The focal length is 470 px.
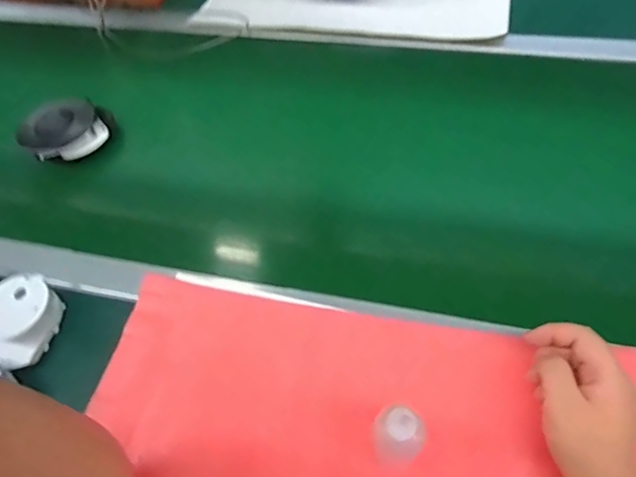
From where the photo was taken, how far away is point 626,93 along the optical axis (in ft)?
2.271

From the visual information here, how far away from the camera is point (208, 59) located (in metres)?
0.698

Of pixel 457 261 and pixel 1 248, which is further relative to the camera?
pixel 457 261

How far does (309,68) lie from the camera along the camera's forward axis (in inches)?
28.84

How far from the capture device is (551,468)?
1.057 ft

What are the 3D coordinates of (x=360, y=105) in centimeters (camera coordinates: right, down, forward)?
(7.2, -22.3, 78.9)

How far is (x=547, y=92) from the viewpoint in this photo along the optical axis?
0.746m

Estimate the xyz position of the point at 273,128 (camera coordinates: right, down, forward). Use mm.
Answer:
(-71, -177, 767)

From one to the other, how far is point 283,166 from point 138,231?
0.826 feet

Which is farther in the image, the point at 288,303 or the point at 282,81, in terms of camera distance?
the point at 282,81

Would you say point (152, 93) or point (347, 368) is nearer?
point (347, 368)

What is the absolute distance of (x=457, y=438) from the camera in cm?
35.3

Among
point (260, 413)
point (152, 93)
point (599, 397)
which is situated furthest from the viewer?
point (152, 93)

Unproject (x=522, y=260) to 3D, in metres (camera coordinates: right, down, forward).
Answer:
(0.358, 0.038, 0.806)

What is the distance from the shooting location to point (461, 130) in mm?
809

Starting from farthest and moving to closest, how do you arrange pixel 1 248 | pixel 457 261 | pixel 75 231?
1. pixel 457 261
2. pixel 75 231
3. pixel 1 248

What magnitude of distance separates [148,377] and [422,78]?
2.033ft

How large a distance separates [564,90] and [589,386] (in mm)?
585

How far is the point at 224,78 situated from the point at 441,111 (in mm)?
363

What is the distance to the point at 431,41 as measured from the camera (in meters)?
0.668

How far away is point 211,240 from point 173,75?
10.42 inches

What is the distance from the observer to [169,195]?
28.83 inches

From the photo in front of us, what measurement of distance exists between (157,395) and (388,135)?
1.903 feet
